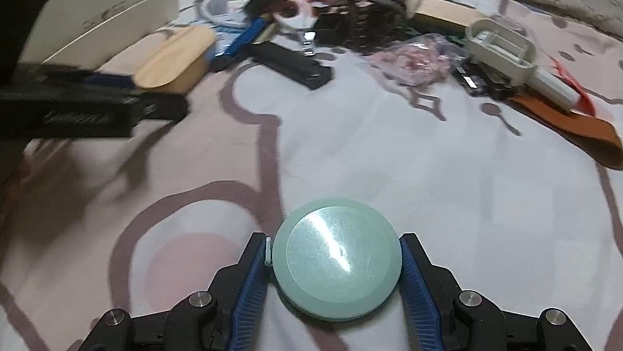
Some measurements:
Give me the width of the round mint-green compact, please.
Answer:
Looks like 0.047 m.
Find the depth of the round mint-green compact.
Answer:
It's roughly 0.106 m from the lens.
